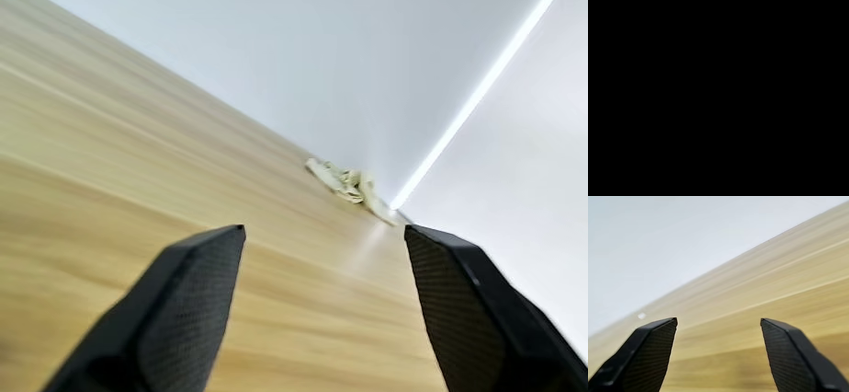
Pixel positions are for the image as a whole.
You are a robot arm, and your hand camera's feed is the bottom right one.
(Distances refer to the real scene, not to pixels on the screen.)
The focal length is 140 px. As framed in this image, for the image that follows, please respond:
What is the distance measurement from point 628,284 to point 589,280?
0.199 m

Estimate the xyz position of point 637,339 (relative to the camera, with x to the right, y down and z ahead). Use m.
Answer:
(-0.036, 0.020, 0.061)

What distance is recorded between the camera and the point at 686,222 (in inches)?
20.38

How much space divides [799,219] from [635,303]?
2.497 ft

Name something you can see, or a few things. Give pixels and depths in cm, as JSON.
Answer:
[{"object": "pale wall", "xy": [658, 229], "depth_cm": 54.4}]

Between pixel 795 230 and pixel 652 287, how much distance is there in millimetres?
602

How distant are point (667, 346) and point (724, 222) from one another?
1.646 ft

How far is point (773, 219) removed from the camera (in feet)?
1.565

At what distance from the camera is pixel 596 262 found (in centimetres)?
63.8

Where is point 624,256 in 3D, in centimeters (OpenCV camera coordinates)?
(-40.0, -15.9, 61.2)

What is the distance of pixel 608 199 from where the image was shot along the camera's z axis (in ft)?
1.718

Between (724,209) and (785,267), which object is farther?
(724,209)

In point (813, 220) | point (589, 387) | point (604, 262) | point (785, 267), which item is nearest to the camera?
point (589, 387)

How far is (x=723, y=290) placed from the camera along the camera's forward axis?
0.361 metres

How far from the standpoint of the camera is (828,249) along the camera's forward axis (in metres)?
0.266

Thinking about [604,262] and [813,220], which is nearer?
[813,220]

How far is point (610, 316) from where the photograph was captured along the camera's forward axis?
748 mm

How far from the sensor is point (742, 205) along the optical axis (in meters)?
0.468
